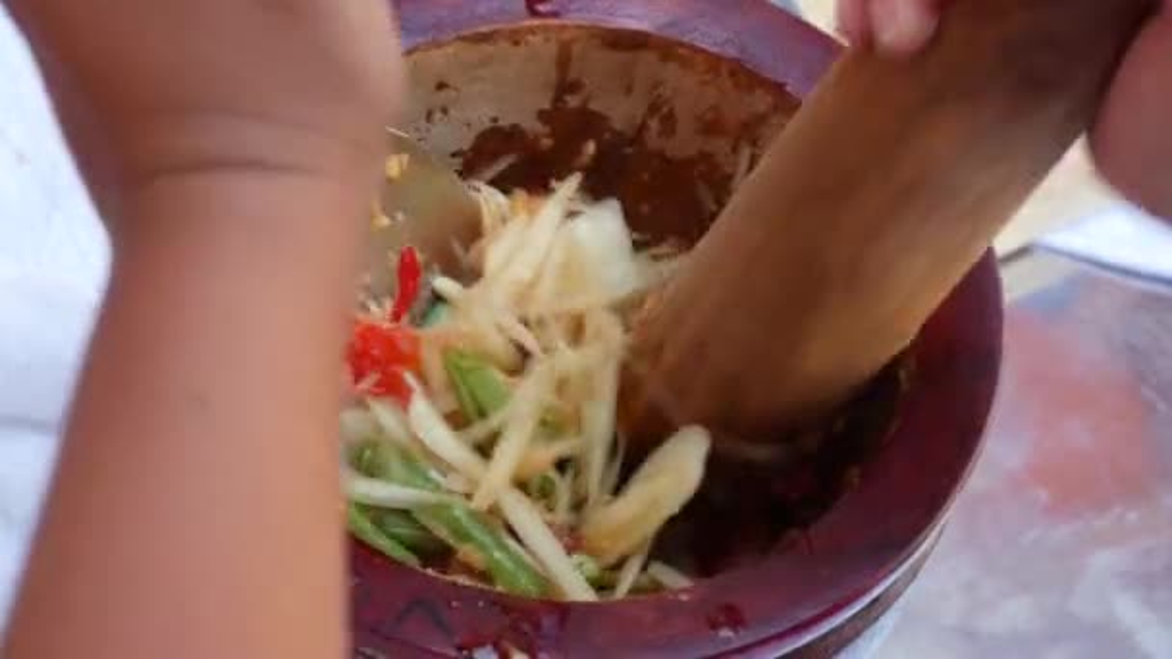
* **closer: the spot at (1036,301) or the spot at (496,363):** The spot at (496,363).
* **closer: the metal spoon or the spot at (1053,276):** The metal spoon.
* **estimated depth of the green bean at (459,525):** 0.78 metres.
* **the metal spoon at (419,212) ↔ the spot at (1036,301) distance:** 0.25 metres.
